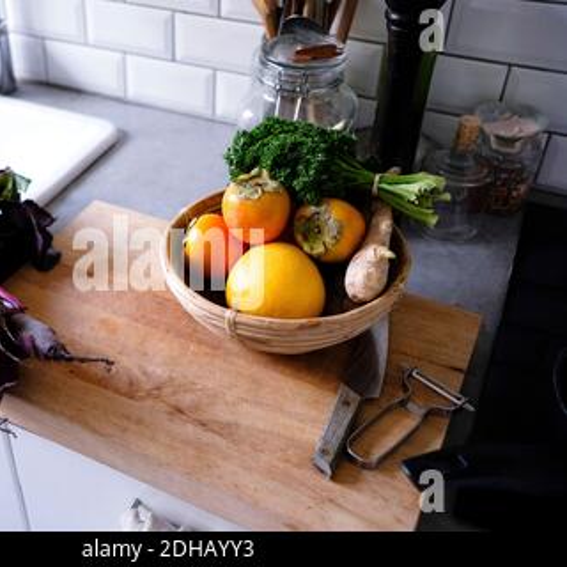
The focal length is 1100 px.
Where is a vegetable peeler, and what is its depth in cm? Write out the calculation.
Pixel: (408, 410)
Edges: (349, 456), (445, 387)
Apparent size = √((445 - 349)² + (456 - 387)²) = 118 px
Physical size ≈ 11.4 cm
Depth = focal length × physical size / apparent size = 1100 × 11.4 / 118 = 106.3 cm
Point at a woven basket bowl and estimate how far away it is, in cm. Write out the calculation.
Pixel: (279, 326)
Edges: (167, 282), (387, 314)
Apparent size = √((387 - 167)² + (314 - 282)²) = 222 px
Physical size ≈ 21.3 cm
Depth = focal length × physical size / apparent size = 1100 × 21.3 / 222 = 105.5 cm
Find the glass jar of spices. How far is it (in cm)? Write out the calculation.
Pixel: (459, 183)
Edges: (454, 240), (466, 116)
Apparent size = √((466 - 454)² + (240 - 116)²) = 125 px
Physical size ≈ 15.0 cm
Depth = focal length × physical size / apparent size = 1100 × 15.0 / 125 = 132.0 cm
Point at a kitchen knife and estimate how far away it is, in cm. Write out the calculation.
Pixel: (355, 392)
Edges: (321, 470), (387, 318)
Apparent size = √((387 - 321)² + (470 - 318)²) = 166 px
Physical size ≈ 16.4 cm
Depth = focal length × physical size / apparent size = 1100 × 16.4 / 166 = 108.7 cm
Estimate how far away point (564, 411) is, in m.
1.01
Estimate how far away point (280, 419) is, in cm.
106.0
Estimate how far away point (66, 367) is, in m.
1.12
